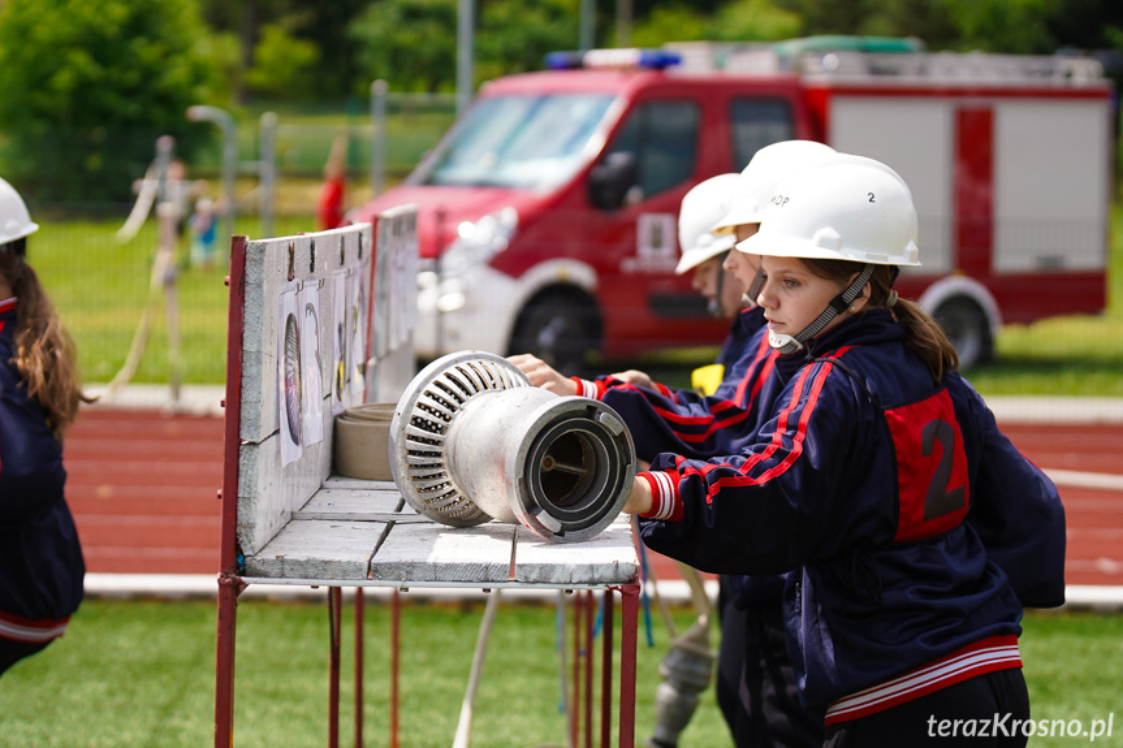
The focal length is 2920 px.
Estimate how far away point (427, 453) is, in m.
5.973
